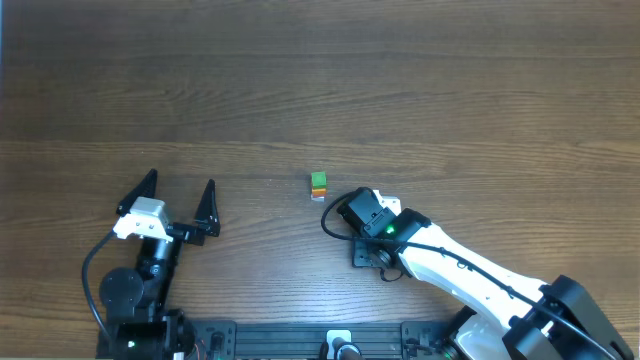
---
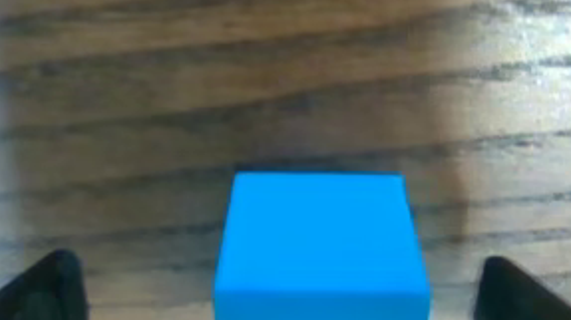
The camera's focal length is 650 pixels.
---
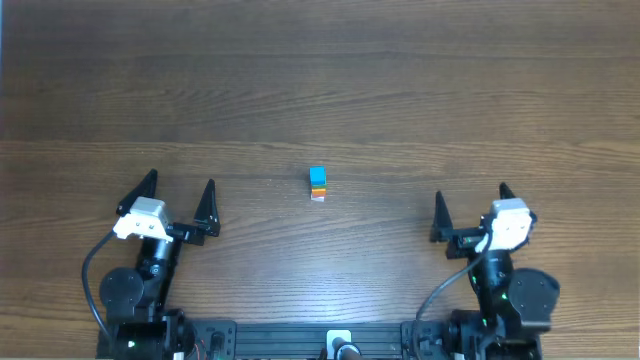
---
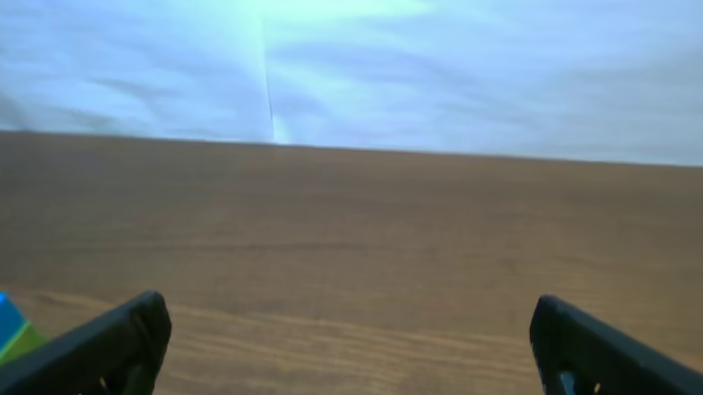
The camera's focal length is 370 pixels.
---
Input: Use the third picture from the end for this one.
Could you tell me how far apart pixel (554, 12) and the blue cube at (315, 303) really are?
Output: The distance is about 4.9 cm.
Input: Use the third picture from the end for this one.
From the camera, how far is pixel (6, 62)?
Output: 9.0 cm, roughly.
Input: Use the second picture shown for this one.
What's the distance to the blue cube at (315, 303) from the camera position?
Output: About 7.7 cm from the camera.
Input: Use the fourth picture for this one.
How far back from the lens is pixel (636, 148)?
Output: Its depth is about 63.7 cm.
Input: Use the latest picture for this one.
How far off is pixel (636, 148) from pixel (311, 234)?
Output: Looks like 57.8 cm.
